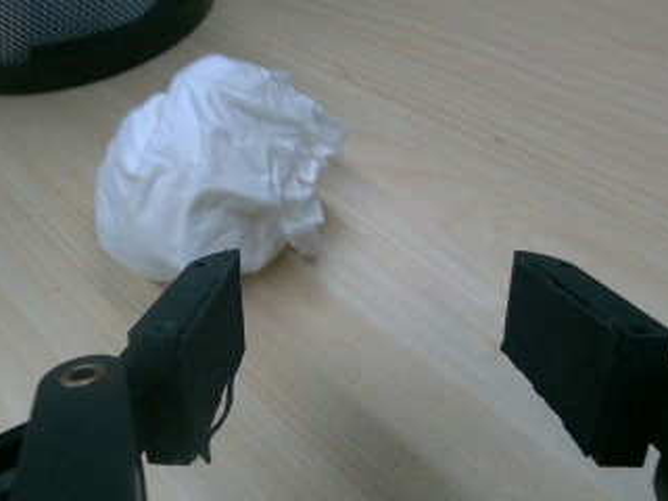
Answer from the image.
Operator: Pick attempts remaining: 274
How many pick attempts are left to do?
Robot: There are 274 pick attempts left.
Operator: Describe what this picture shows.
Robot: A crumpled white tissue lies on a light wood-grain surface in front of two dark gripper fingers, with part of a dark mesh object at the top left.
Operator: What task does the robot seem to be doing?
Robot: It seems to be getting ready to pick up the crumpled tissue.
Operator: Looking at this photo, would you say point [541, 343] is nearer to the camera than point [508, 84]? Write 1 for yes and 0 for no.
Robot: 1
Operator: Along the viewing direction, how far away is the crumpled white paper ball at pixel [211, 165]?
Robot: Approximately 13.6 cm.
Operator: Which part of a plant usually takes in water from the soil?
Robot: The roots
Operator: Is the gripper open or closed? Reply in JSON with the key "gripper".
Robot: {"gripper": "open"}
